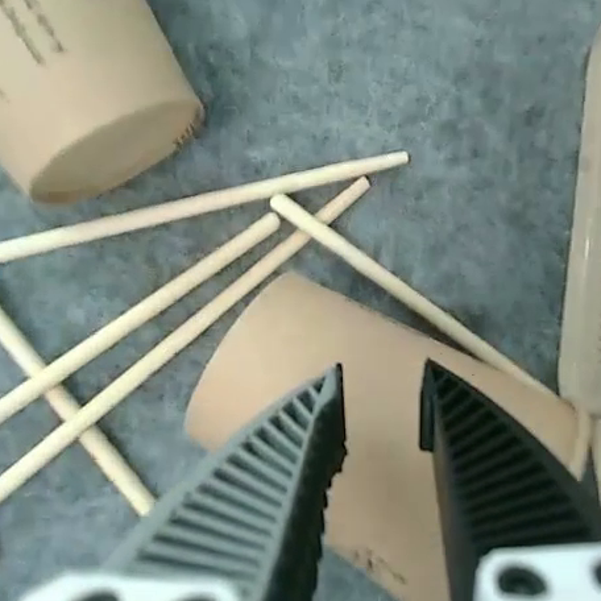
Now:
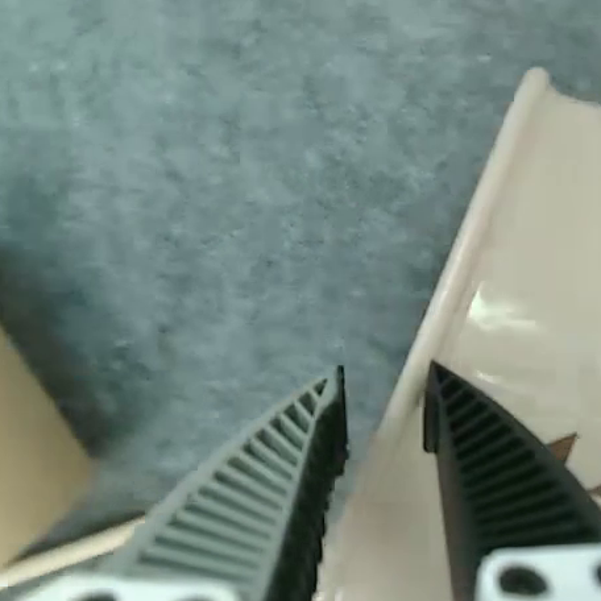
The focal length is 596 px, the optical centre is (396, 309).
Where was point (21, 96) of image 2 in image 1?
out of view
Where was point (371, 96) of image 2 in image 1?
out of view
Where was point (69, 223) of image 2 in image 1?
out of view
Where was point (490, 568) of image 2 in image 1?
on the gripper
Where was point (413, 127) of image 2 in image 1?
out of view
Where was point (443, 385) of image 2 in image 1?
on the gripper
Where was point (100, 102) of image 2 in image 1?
out of view
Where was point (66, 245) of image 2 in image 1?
out of view
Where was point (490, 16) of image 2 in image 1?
out of view
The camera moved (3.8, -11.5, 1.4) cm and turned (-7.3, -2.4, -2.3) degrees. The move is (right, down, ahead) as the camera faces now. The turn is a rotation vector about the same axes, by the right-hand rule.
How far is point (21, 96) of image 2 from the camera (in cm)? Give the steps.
Match in image 1: out of view, so can't triangulate
Depth by eye: about 17.2 cm
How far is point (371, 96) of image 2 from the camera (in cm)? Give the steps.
Match in image 1: out of view, so can't triangulate
Depth by eye: about 17.5 cm
